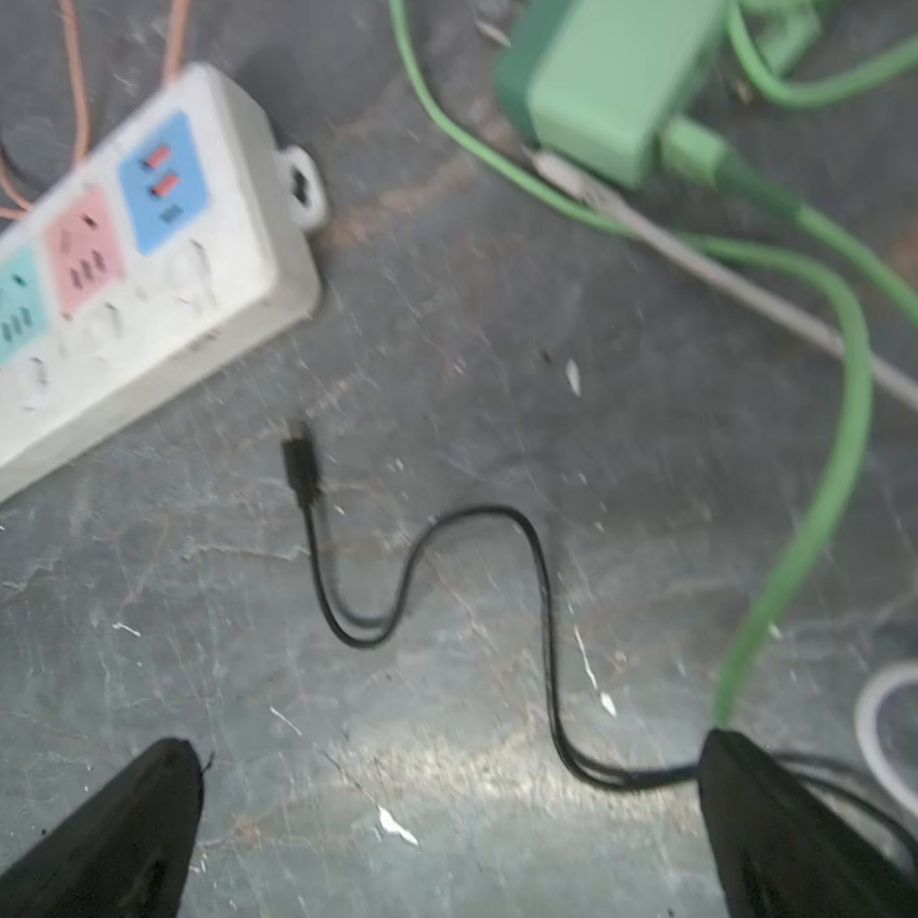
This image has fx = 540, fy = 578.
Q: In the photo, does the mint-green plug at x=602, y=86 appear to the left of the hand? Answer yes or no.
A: no
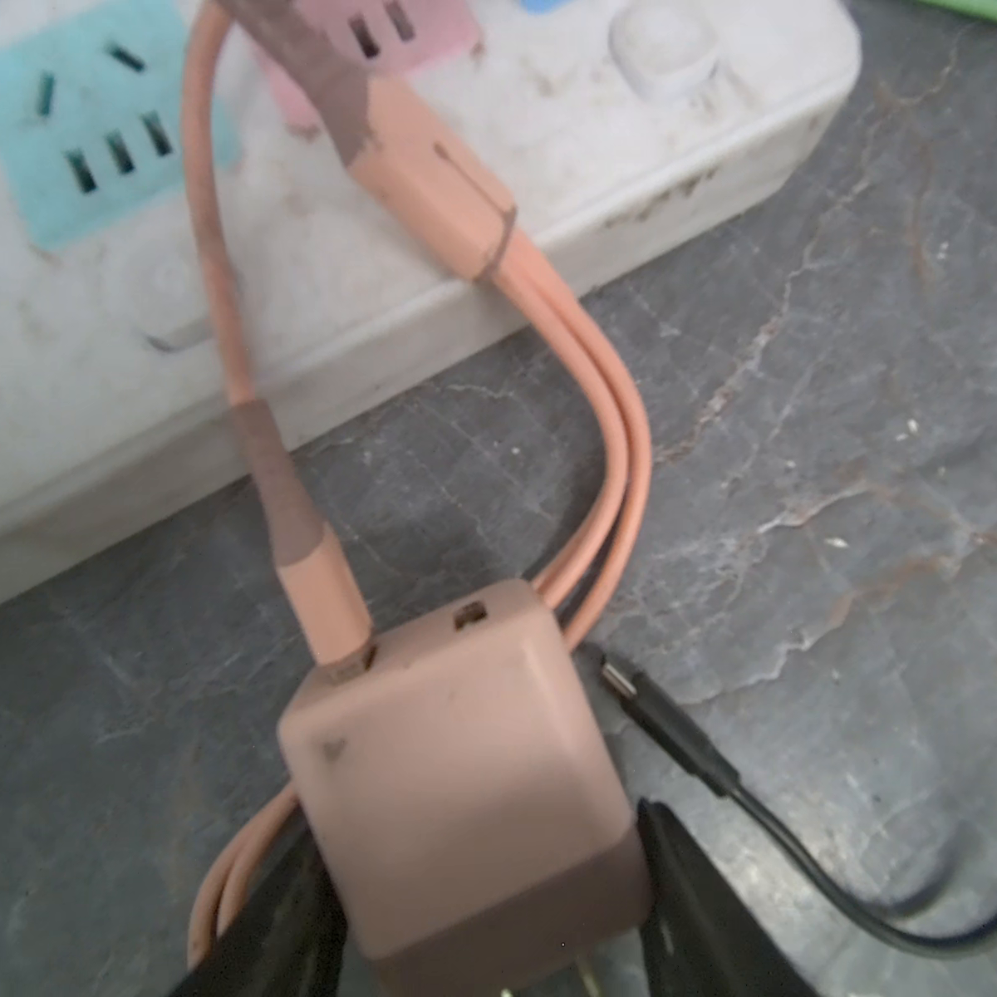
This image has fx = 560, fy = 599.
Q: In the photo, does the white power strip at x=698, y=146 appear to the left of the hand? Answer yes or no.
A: no
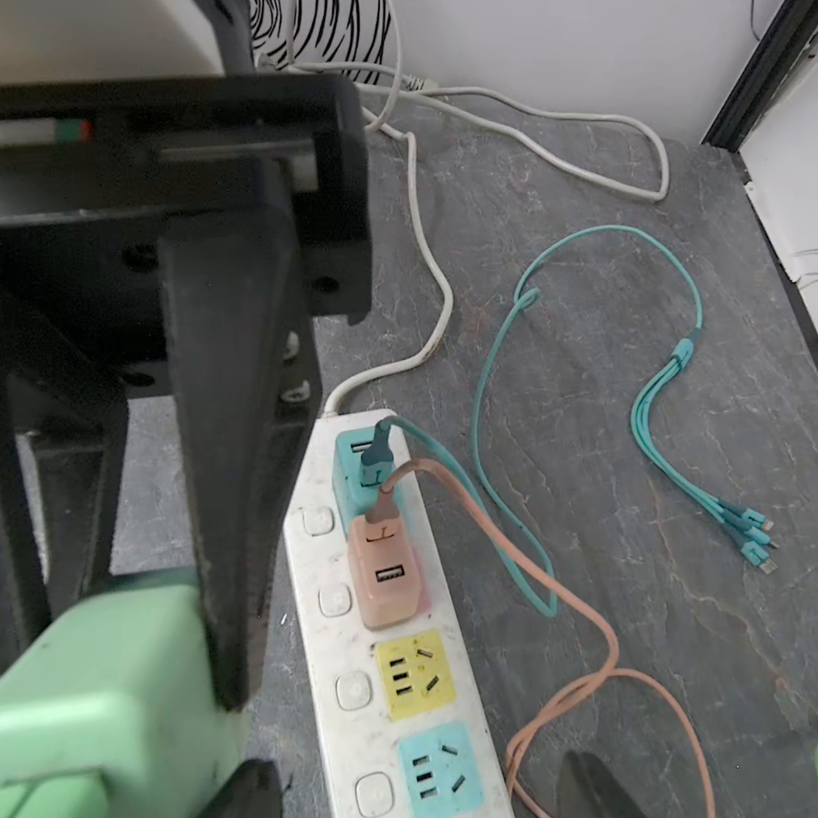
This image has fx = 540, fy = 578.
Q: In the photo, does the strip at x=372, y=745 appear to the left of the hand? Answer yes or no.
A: yes
